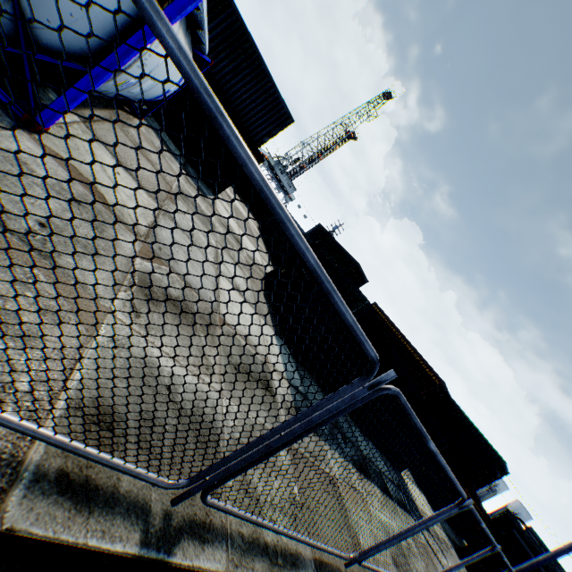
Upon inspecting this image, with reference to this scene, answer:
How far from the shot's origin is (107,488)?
2102 millimetres

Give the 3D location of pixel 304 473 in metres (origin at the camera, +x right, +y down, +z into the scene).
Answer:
(0.33, 3.35, 5.12)

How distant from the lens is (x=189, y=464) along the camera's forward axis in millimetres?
2908

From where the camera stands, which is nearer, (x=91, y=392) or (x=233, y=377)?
(x=91, y=392)

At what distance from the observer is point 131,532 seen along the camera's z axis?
81.7 inches

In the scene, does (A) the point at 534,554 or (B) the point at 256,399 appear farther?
(A) the point at 534,554

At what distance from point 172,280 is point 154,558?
3.64 metres

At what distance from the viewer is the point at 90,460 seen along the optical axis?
6.92 feet

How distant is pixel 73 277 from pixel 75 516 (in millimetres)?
2128

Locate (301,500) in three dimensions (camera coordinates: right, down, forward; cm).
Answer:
(24, 336, 447)

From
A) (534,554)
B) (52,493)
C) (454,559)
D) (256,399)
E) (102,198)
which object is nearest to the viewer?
(52,493)

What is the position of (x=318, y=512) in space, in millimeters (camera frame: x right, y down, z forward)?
(541, 3757, 4742)

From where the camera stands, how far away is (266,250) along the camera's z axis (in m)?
20.5

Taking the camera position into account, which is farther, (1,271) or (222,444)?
(222,444)

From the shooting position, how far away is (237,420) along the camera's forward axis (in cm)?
418

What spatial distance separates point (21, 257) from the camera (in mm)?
2580

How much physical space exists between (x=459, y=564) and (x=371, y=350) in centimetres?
785

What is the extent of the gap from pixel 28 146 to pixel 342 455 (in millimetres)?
9059

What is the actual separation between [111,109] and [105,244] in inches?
229

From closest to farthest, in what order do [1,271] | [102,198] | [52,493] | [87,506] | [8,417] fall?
1. [8,417]
2. [52,493]
3. [87,506]
4. [1,271]
5. [102,198]

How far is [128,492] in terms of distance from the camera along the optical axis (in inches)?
87.4

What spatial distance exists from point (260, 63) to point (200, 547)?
63.9 ft

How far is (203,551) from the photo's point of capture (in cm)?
249
